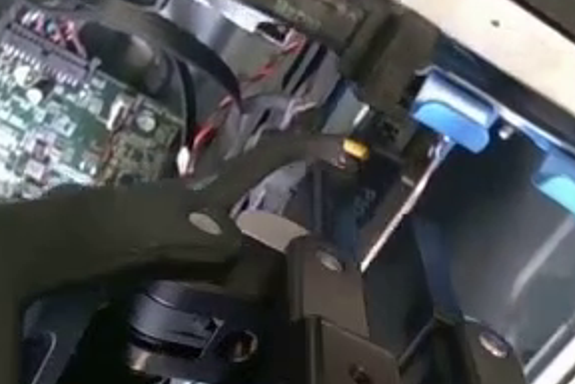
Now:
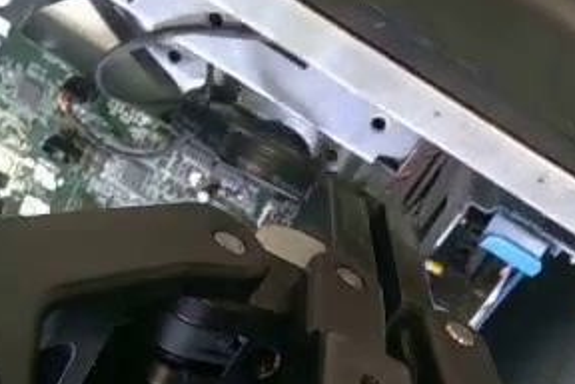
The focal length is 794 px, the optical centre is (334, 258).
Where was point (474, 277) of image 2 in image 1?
[403, 158]
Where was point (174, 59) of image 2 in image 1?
out of view
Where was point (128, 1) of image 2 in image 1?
out of view
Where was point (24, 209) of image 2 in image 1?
out of view
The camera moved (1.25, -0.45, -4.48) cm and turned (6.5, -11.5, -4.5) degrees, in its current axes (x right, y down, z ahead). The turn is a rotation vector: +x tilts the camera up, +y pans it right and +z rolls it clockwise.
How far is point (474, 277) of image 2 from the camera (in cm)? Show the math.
In image 1: (403, 158)
Lens distortion: small
With the camera's turn undone = (403, 158) rotated by (-6.5, 11.5, 4.5) degrees = (572, 259)
Shift in x = 572 - 474 = 98 px
Pixels from centre = 572 - 334 = 238 px
Depth = (focal length * move right - pixels from centre * move ahead) / shift = (794 * 1.25 - 238 * (-4.48)) / 98 = (992.5 - (-1066.24)) / 98 = 2058.74 / 98 = 21.0 cm
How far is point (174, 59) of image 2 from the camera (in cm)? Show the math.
In image 1: out of view, so can't triangulate
Depth ~ 35.3 cm
